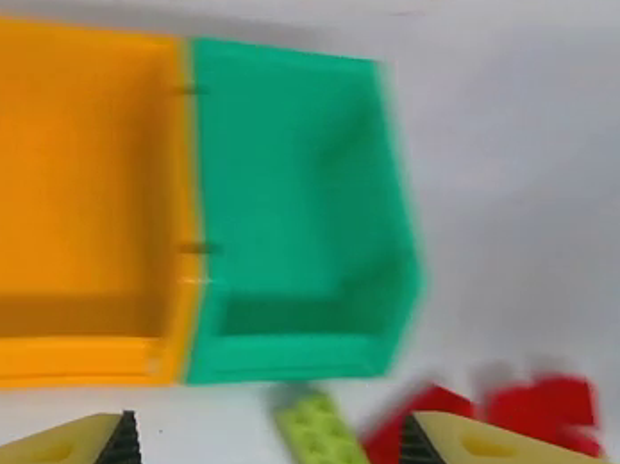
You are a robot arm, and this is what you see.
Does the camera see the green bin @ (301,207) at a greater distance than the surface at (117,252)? yes
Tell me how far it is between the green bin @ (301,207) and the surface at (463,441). 37.4 cm
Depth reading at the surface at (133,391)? 37.7 cm
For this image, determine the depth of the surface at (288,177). 45.9 cm
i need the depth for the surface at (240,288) 41.9 cm
